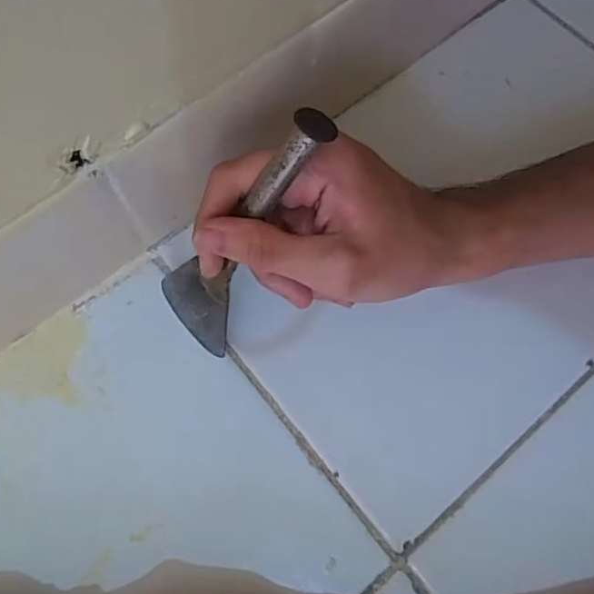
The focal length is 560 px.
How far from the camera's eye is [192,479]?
0.287 m

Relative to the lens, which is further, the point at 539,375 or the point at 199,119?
the point at 539,375

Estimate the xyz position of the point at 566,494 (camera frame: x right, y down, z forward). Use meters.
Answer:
(0.136, 0.099, 0.316)

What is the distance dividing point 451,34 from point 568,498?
276 mm

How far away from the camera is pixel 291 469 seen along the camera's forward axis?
292 mm

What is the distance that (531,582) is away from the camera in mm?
301

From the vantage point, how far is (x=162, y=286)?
30.5 cm

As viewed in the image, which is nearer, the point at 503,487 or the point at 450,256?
the point at 450,256

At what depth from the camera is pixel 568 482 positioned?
0.317m

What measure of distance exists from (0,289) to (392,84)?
0.264 metres

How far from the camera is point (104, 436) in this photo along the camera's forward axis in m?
0.288

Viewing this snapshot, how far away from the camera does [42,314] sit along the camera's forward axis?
298 mm

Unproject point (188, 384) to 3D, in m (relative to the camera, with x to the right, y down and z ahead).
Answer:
(-0.059, 0.045, 0.296)

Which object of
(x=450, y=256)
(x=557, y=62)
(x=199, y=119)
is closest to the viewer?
(x=199, y=119)

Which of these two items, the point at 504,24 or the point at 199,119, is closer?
the point at 199,119

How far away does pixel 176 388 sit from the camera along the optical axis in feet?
0.969

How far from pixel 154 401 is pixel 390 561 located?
13.6 cm

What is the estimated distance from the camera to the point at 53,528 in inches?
10.91

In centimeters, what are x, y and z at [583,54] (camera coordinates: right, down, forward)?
(18.1, -15.7, 35.8)

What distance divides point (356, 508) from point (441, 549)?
57 millimetres

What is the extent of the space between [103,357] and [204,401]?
60mm

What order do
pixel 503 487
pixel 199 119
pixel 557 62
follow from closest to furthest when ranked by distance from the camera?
1. pixel 199 119
2. pixel 503 487
3. pixel 557 62

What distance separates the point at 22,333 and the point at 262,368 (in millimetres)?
133
